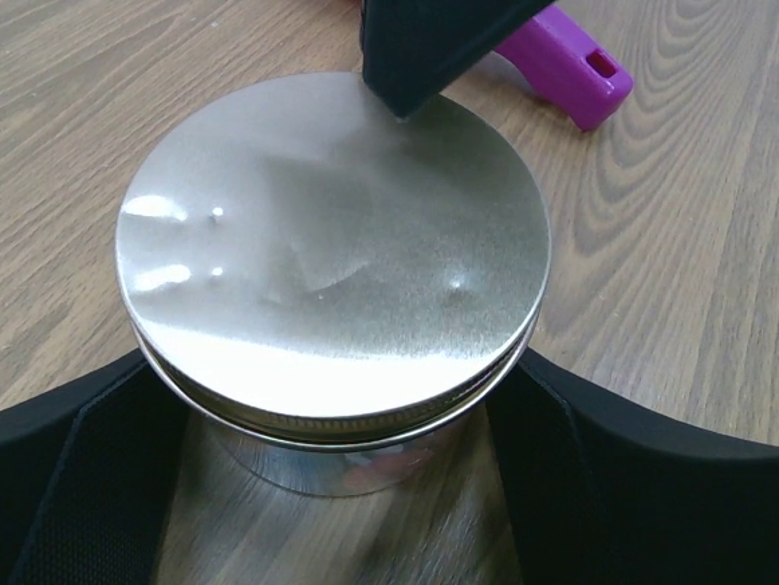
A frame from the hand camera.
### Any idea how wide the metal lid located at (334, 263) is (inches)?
Around 3.0 in across.

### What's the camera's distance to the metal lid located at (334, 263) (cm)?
Depth: 9.2 cm.

